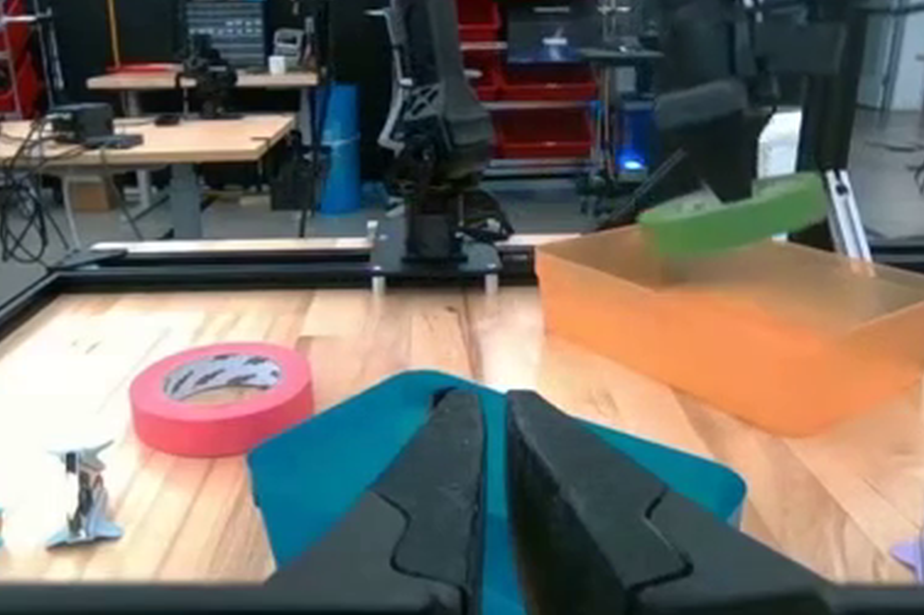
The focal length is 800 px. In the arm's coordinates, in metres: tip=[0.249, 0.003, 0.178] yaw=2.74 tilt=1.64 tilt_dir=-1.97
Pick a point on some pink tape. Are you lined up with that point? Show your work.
Pink tape: at (187, 430)
Spot straight below the gripper: below the image
Offset right in the image ~ -0.153 m
Offset up in the image ~ 0.328 m
Image right, in the arm's axes = (cos(yaw), sin(yaw)) = (cos(2.74), sin(2.74)) = (-0.920, 0.391)
Image up, in the arm's axes = (-sin(yaw), cos(yaw)) = (-0.391, -0.920)
Move = offset right * image right + offset up * image up = -0.153 * (-0.920, 0.391) + 0.328 * (-0.391, -0.920) = (0.013, -0.362) m
Goal = tip + move = (0.249, 0.003) + (0.013, -0.362) = (0.262, -0.359) m
Distance to move = sqrt(0.013**2 + (-0.362)**2) = 0.362 m
Lined up (within 0.02 m)? 0.362 >= 0.02, so no
